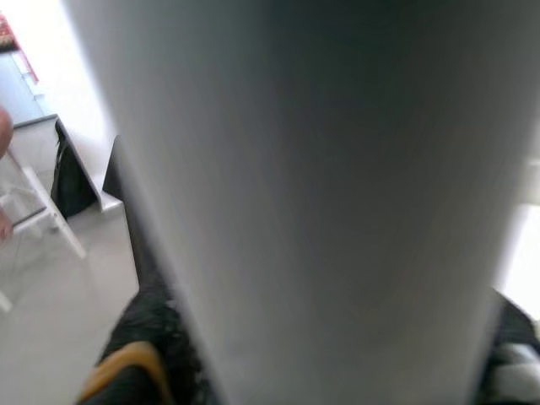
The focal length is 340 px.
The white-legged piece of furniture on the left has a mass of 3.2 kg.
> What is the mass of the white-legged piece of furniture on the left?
3.2 kg
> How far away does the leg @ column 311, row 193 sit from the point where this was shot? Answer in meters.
0.047
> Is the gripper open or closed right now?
It looks open, with its two fingers far apart on either side of a large grey object.
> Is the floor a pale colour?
Yes, the floor is pale grey.
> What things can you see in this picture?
There is a large blurry grey object up close, dark gripper parts at the bottom corners, a white-legged stool or stand, a dark bag-like item, a pale floor and part of a person's skin at the left edge.
